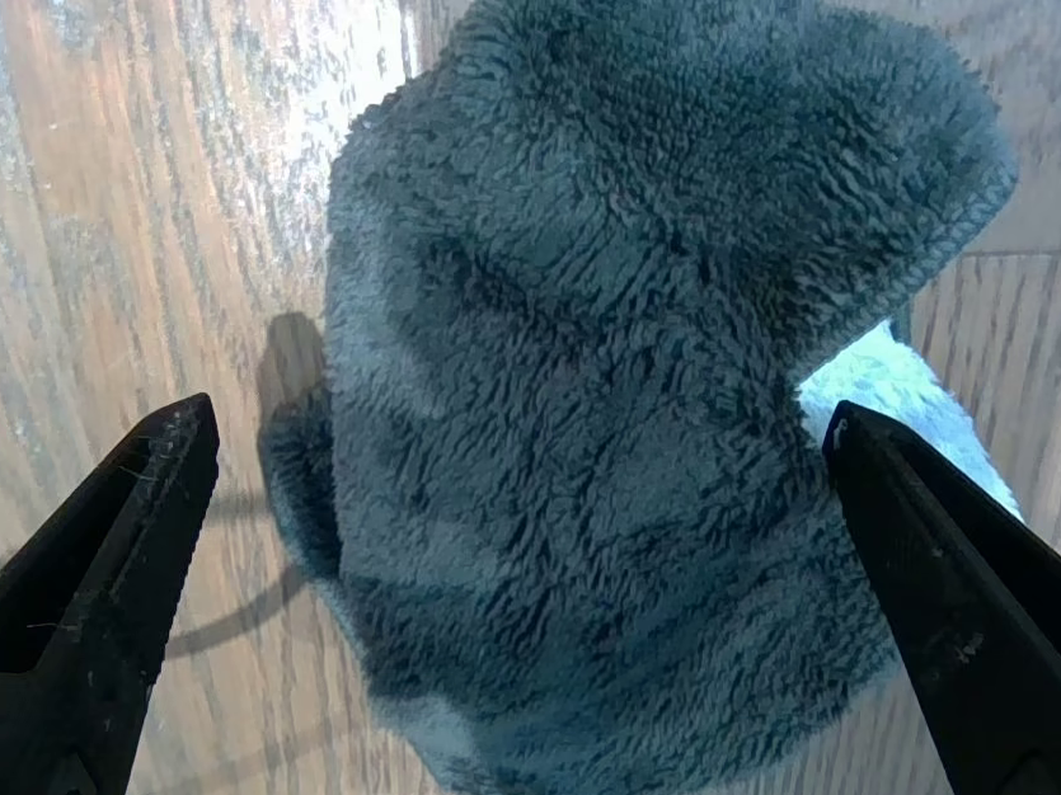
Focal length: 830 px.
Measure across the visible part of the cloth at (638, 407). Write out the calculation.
Real size: about 12.8 cm
Edge pixels: (280, 407), (959, 407)
Apparent size = 959 - 280 = 679 px
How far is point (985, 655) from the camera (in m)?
0.08
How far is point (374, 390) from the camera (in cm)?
13.0
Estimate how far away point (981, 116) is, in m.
0.11
